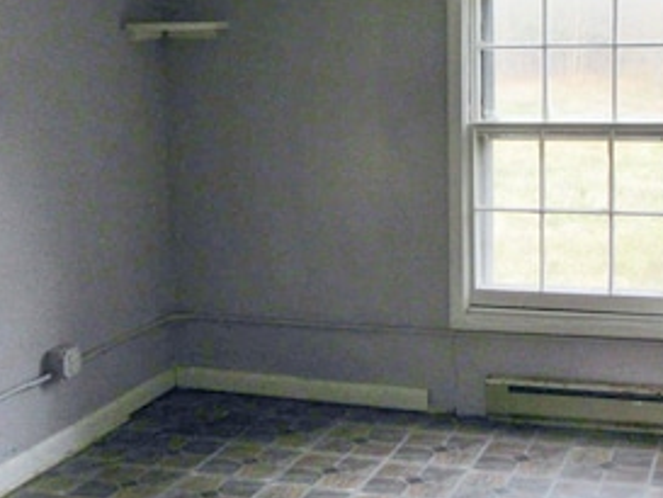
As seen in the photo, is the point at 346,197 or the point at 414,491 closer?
the point at 414,491

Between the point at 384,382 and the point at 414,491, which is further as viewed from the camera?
the point at 384,382

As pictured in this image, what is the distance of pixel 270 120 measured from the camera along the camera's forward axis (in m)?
5.19

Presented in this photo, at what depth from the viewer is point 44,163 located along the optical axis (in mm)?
4558

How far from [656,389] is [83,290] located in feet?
7.93

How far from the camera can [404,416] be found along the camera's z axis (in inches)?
201

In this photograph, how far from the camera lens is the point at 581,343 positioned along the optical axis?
4.82m

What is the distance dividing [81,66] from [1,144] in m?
0.59

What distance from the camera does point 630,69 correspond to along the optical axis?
15.2 ft

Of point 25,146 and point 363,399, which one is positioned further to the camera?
point 363,399

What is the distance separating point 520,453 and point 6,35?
2573 millimetres

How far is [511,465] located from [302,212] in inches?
58.9

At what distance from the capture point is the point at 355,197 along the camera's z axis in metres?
5.11

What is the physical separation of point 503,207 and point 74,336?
1.88 meters

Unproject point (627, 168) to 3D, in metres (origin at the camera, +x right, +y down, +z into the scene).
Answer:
(1.24, -0.34, 4.70)

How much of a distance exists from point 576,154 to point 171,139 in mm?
1899

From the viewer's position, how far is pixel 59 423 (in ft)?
15.5

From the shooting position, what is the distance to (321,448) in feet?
15.7

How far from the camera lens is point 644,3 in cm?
458

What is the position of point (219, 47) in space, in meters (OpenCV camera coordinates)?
(-0.51, -0.93, 5.22)

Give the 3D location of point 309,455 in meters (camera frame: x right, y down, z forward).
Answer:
(-0.08, 0.83, 4.70)
